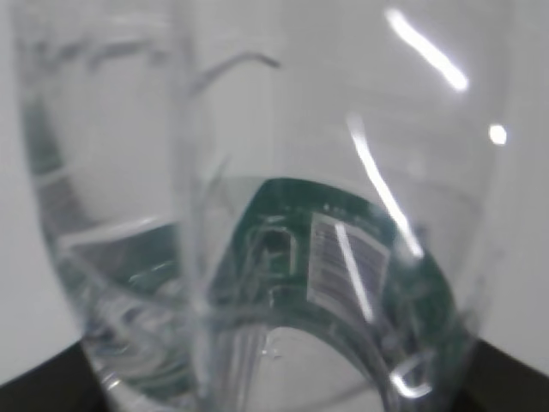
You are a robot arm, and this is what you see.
Query: I'd like the distance from the camera to the spot at pixel (x=17, y=312). Answer in a sentence.
Result: The spot at pixel (x=17, y=312) sits 325mm from the camera.
Query: what's the real distance the spot at pixel (x=28, y=224) to the spot at pixel (x=535, y=326)
Answer in a sentence.
Result: The straight-line distance between the spot at pixel (x=28, y=224) and the spot at pixel (x=535, y=326) is 390mm.
Query: How far into the scene is the spot at pixel (x=28, y=224), counting from the camera? Answer in a sentence.
Result: The scene depth at the spot at pixel (x=28, y=224) is 333mm.
Query: Depth reading at the spot at pixel (x=27, y=229)? Answer in a sentence.
Result: Seen from the camera, the spot at pixel (x=27, y=229) lies at a depth of 332mm.
Query: what is distance of the spot at pixel (x=26, y=235) to the camera
Answer in a sentence.
Result: The spot at pixel (x=26, y=235) is at a depth of 330mm.
Query: I'd like the distance from the camera to the spot at pixel (x=15, y=291). Answer in a sentence.
Result: The distance between the lens and the spot at pixel (x=15, y=291) is 322mm.
Query: From this vantage point, how far off is the spot at pixel (x=527, y=324)? Answer in a sentence.
Result: Measured from the camera, the spot at pixel (x=527, y=324) is 309mm away.
Query: How far off is the spot at pixel (x=27, y=229) from the spot at pixel (x=527, y=324)? Reply in plain English.
Result: Straight-line distance, the spot at pixel (x=527, y=324) to the spot at pixel (x=27, y=229): 384mm.
